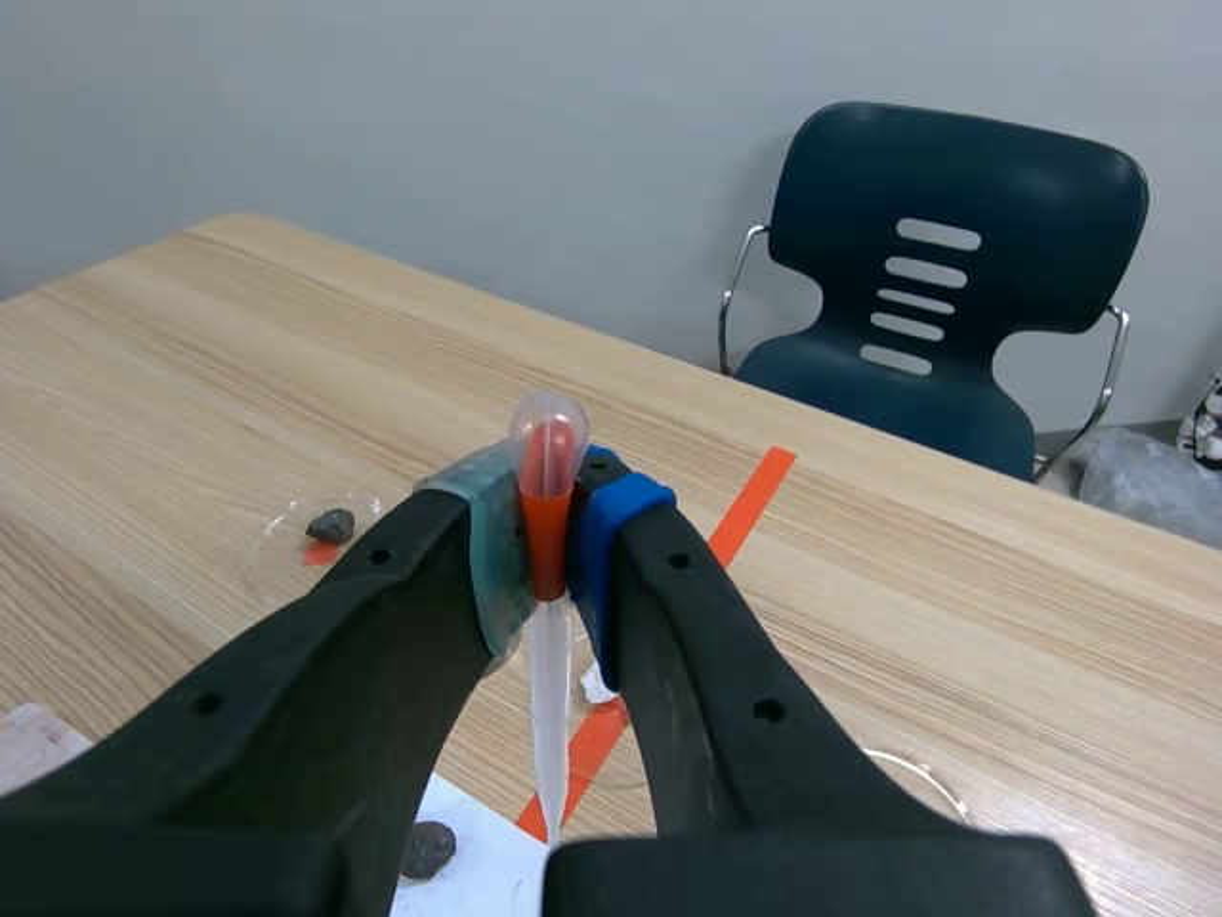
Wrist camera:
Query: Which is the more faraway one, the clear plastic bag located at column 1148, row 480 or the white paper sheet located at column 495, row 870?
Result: The clear plastic bag
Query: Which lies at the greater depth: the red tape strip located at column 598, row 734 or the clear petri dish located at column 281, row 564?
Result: The clear petri dish
